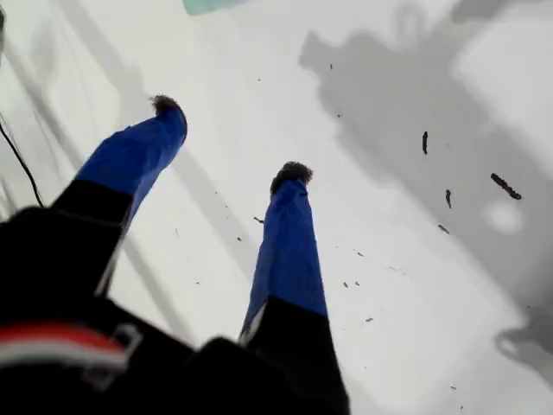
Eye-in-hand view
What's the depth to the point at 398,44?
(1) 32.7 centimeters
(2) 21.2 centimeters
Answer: (2)
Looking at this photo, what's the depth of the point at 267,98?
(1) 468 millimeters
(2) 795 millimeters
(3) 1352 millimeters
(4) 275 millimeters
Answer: (4)
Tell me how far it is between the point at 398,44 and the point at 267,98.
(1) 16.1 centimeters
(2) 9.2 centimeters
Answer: (2)
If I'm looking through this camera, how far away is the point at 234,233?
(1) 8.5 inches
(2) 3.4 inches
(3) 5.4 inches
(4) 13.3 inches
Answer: (4)
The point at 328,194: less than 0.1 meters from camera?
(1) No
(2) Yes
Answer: (1)
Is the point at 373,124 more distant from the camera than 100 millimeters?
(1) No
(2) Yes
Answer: (2)
